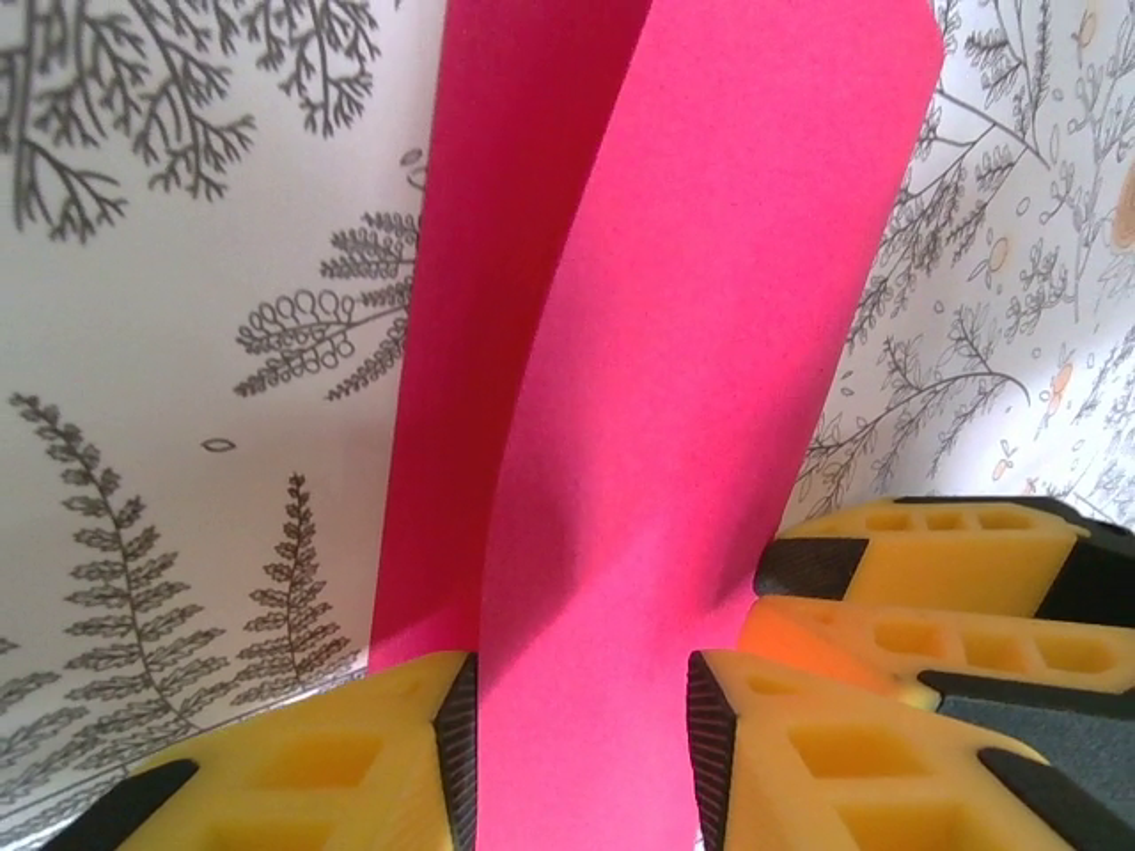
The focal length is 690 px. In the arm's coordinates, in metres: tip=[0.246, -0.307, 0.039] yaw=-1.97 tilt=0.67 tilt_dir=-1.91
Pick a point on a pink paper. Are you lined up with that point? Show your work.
Pink paper: pixel (738, 199)
Going straight down, the gripper lands at: (518, 617)
Offset right in the image ≈ 0.045 m
Offset up in the image ≈ 0.058 m
Image right, in the arm's axes = (cos(yaw), sin(yaw)) = (cos(-1.97), sin(-1.97)) = (-0.389, -0.921)
Image up, in the arm's axes = (-sin(yaw), cos(yaw)) = (0.921, -0.389)
Move = offset right * image right + offset up * image up = 0.045 * (-0.389, -0.921) + 0.058 * (0.921, -0.389) = (0.036, -0.064) m
Goal = tip + move = (0.246, -0.307) + (0.036, -0.064) = (0.282, -0.371) m
Length of the move = sqrt(0.036^2 + (-0.064)^2) = 0.073 m
Lined up (within 0.02 m)? 0.073 >= 0.02, so no
